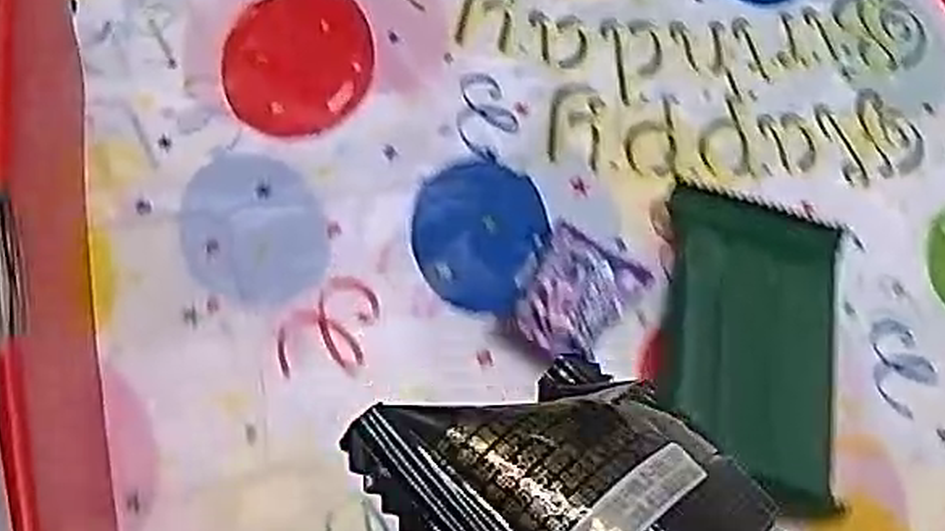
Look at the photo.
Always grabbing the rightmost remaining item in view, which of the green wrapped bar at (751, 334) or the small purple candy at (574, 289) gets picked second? the small purple candy
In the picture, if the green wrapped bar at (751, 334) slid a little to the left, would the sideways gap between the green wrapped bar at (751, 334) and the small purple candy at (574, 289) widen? no
